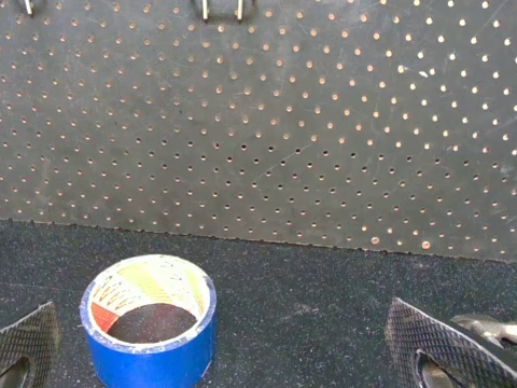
1. Suppose the image is cut in two down the middle and only the left piece is saved. Is the tape roll in the saved piece?
yes
2. A puck slides from the tape roll horizontally toward the right border of the image. Will it go over the image's central vertical line?
yes
3. Could the gripper sweep through the whole left half of the photo and hit the part of the perforated board at column 344, row 123?
no
